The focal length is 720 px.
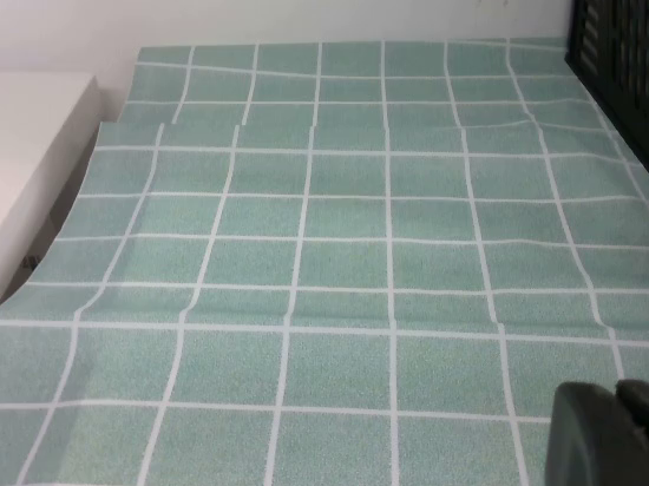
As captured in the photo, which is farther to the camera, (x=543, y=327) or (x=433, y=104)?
(x=433, y=104)

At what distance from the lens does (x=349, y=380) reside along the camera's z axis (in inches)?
12.39

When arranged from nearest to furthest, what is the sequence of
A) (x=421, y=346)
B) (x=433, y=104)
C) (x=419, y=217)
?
(x=421, y=346) → (x=419, y=217) → (x=433, y=104)

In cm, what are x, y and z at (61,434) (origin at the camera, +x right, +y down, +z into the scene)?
(-10.8, 7.9, 29.8)

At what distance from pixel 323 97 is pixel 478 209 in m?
0.17

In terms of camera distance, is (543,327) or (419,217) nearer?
(543,327)

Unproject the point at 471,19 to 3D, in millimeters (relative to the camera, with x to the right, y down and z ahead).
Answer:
(117, -178, 576)

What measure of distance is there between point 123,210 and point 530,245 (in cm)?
23.2

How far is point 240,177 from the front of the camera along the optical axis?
0.44 m

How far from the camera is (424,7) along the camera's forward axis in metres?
0.57

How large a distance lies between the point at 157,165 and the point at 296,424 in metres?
0.22

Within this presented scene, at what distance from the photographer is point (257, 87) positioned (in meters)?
0.54

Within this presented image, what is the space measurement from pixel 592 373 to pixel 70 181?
38.1 centimetres

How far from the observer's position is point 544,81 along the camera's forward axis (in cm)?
54.0

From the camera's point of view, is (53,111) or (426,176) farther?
(53,111)

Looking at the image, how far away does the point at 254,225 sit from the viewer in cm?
40.7

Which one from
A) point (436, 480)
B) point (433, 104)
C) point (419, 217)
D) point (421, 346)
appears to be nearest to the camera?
point (436, 480)

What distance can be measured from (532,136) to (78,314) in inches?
11.83

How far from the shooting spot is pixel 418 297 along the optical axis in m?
0.35

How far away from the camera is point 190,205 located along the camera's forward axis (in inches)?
16.67

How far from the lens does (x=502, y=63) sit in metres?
0.56

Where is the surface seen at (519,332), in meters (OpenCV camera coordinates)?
(0.091, 0.042, 0.333)

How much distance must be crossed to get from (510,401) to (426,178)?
17.1 centimetres
